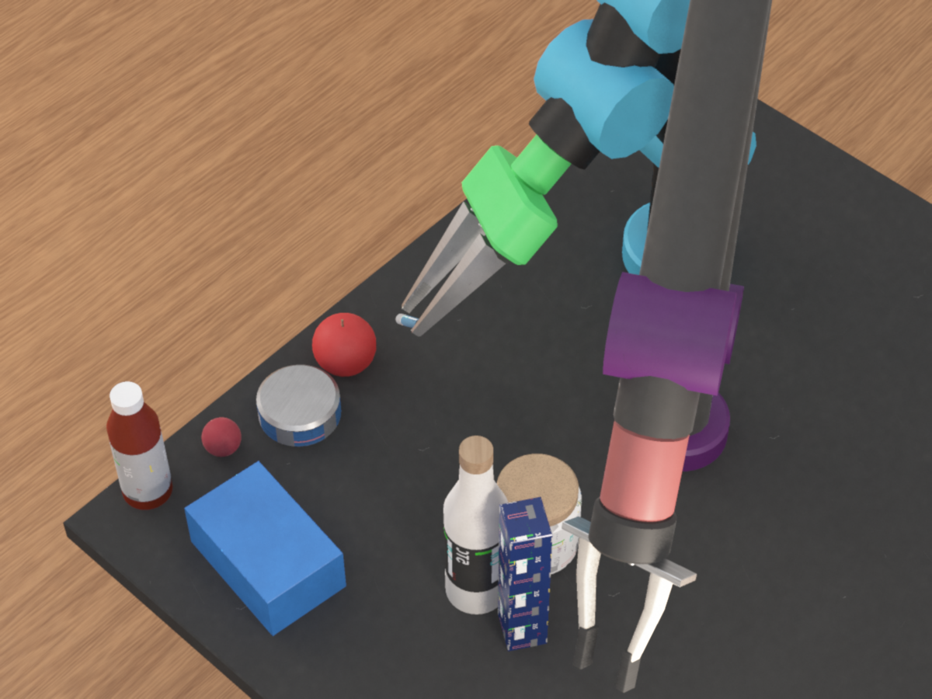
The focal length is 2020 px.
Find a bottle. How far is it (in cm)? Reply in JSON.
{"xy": [138, 449], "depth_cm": 193.7}
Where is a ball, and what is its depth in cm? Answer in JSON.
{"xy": [221, 436], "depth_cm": 202.8}
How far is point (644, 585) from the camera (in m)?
1.961
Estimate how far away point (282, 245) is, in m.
3.099
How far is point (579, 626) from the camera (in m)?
1.554
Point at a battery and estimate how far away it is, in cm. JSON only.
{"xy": [406, 320], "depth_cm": 196.8}
